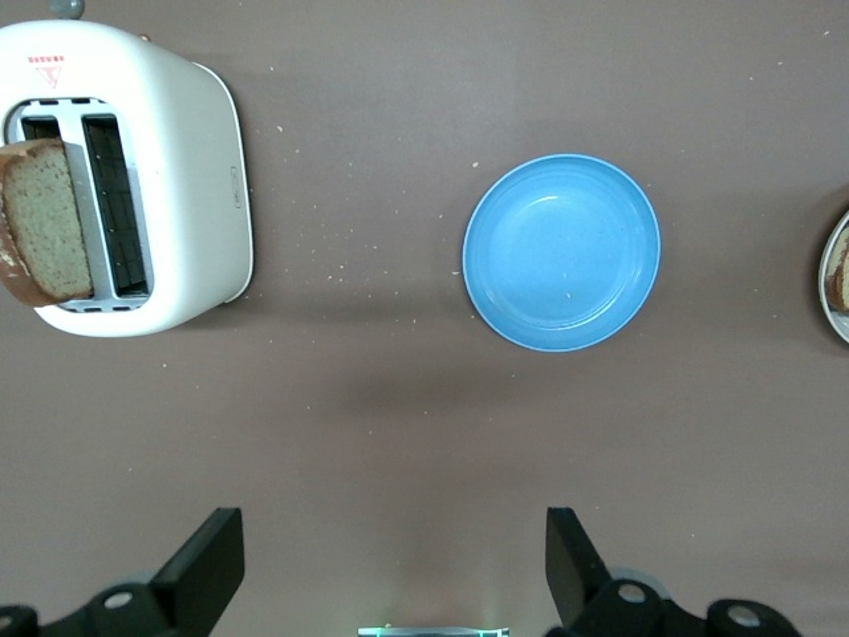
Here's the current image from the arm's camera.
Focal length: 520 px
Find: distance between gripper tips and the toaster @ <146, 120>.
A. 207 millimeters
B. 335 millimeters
B
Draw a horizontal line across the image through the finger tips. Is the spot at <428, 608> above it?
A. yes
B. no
B
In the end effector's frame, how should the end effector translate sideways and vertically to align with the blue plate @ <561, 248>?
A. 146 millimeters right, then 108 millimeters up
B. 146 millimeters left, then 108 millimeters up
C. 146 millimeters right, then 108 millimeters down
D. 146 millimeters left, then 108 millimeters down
A
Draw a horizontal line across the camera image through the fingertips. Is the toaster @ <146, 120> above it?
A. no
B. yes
B
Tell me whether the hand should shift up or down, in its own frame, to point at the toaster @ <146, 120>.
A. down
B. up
B
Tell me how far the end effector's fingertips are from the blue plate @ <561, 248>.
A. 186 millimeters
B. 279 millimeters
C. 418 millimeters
C
